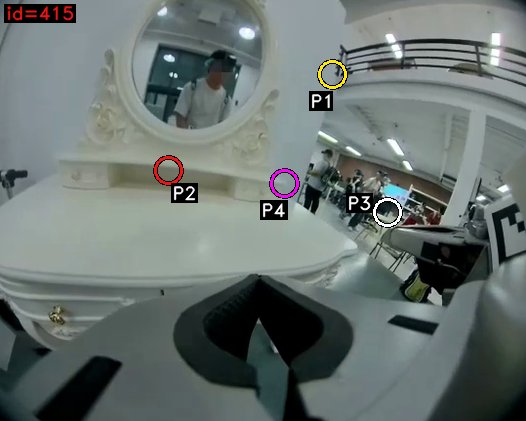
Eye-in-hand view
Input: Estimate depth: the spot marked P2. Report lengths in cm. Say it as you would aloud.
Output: Forty-two centimetres.
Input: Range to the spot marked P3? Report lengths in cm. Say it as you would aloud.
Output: Three hundred fifty-nine centimetres.
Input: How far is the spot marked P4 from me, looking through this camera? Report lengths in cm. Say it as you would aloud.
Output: Fifty-five centimetres.
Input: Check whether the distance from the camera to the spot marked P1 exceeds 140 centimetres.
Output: No.
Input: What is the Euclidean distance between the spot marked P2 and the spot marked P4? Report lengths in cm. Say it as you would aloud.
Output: Forty-two centimetres.
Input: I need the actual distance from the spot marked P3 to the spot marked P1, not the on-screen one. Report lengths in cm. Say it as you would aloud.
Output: Four hundred forty-nine centimetres.
